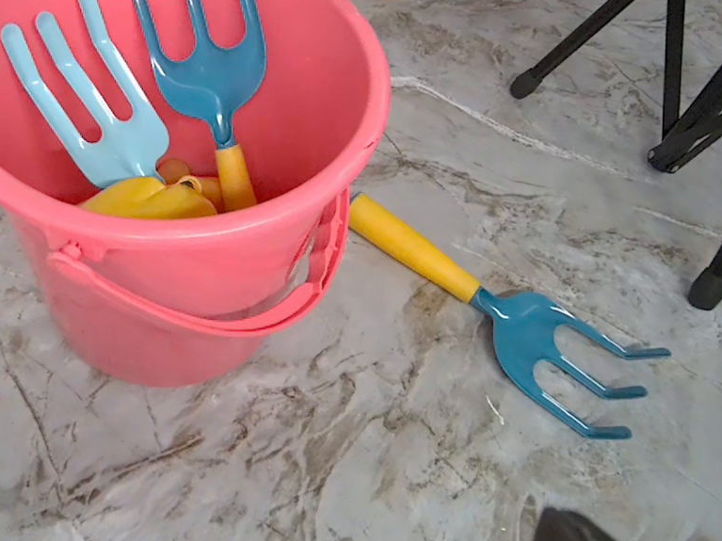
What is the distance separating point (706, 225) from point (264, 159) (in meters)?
0.36

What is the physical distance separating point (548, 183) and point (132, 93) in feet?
1.13

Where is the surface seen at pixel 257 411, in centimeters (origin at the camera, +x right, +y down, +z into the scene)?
(-6.5, 7.8, 38.4)

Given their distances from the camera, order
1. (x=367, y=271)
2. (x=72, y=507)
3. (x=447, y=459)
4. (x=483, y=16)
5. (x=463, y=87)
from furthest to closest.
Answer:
(x=483, y=16) → (x=463, y=87) → (x=367, y=271) → (x=447, y=459) → (x=72, y=507)

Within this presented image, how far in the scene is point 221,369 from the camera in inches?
14.66

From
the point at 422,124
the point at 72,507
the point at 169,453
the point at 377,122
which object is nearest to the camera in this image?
the point at 377,122

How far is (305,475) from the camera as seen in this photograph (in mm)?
373

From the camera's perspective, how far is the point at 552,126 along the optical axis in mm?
587

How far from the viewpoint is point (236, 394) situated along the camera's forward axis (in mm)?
386

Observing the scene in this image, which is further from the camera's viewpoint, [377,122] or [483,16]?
[483,16]

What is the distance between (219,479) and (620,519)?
226 millimetres

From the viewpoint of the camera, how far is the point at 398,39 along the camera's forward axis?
2.005ft

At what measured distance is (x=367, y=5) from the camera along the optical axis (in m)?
0.63

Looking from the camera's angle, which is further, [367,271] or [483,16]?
[483,16]

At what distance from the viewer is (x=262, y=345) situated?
407mm

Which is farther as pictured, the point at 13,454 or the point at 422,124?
the point at 422,124

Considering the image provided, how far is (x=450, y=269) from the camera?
0.45 metres

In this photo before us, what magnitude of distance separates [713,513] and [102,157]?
0.40 m

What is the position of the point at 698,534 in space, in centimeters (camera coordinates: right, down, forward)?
(17.9, 13.3, 41.8)

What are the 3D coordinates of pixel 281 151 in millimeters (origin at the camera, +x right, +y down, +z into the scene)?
(-52, -71, 398)

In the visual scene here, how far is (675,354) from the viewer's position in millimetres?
483

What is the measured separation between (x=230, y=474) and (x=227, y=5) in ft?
0.82

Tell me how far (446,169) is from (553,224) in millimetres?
87
